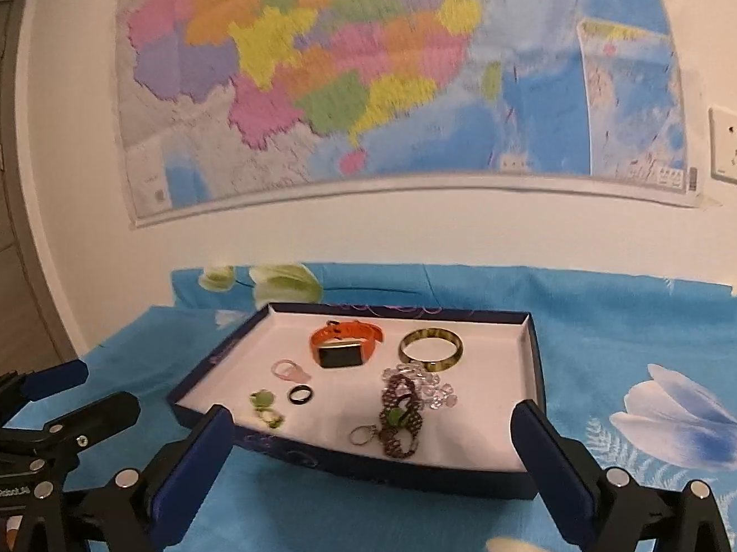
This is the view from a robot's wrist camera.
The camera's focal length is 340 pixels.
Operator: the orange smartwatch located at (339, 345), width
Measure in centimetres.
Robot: 6.2 centimeters
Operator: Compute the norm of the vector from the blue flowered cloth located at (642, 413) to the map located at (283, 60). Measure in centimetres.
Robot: 54.0 centimeters
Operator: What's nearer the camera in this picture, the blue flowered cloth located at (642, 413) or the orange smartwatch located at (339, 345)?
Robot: the blue flowered cloth
